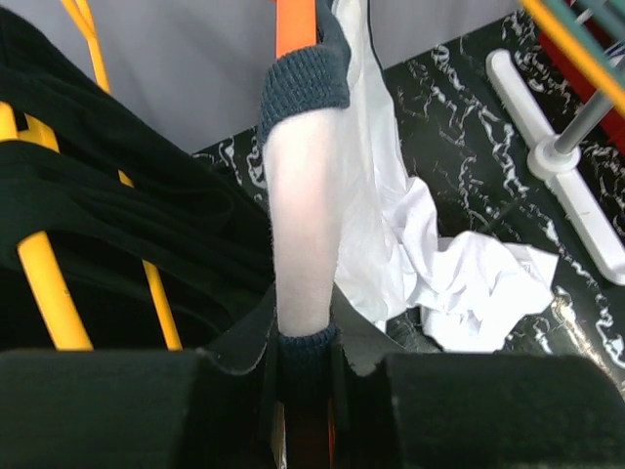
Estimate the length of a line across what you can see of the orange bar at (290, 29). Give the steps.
True size: about 1.0 cm
Edge pixels: (276, 29), (315, 29)
Apparent size = 315 - 276 = 39 px
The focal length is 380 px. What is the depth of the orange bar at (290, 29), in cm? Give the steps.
Distance = focal length * true size / apparent size = 380 * 1.0 / 39 = 9.7 cm
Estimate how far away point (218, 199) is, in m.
0.249
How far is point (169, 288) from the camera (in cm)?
21.5
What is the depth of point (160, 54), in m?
0.439
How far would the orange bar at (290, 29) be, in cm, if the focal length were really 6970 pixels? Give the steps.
Distance = focal length * true size / apparent size = 6970 * 1.0 / 39 = 178.7 cm
